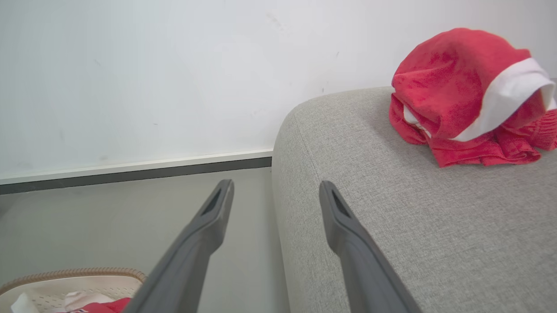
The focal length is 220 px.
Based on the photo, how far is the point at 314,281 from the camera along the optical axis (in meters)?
0.186

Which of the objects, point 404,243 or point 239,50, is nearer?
point 404,243

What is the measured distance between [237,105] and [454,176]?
1.776 ft

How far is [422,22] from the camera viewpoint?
0.548 m

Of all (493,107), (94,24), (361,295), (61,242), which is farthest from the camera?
(61,242)

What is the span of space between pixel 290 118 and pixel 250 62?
27.2cm

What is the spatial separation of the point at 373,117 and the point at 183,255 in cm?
27.9

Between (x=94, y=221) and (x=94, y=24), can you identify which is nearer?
(x=94, y=24)

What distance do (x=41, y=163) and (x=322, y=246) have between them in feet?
3.016

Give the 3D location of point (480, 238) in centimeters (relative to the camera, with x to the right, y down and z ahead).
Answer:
(14.3, 5.7, 14.3)

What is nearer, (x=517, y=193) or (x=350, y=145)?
(x=517, y=193)

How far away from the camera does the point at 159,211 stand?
2.040 ft

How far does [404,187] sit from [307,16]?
484 millimetres

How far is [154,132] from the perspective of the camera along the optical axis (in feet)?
2.103

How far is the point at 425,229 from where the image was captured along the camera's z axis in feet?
0.520

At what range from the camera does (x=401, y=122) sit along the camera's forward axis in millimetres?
239

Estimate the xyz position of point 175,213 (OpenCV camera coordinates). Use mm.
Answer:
(-301, 165, 618)

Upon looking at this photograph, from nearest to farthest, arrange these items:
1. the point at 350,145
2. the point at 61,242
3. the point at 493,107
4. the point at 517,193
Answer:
the point at 493,107 < the point at 517,193 < the point at 350,145 < the point at 61,242

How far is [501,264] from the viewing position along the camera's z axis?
0.128 m

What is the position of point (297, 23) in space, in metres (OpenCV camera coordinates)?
(0.043, -0.311, 0.525)

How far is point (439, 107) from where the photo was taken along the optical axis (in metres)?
0.170

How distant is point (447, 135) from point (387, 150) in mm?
65

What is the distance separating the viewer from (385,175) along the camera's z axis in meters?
0.206
